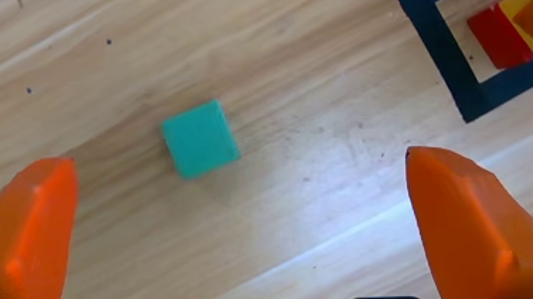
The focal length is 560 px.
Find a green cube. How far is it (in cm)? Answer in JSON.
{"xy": [199, 140], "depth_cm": 34.8}
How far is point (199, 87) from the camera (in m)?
0.390
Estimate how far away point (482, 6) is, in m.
0.376
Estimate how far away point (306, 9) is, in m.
0.384
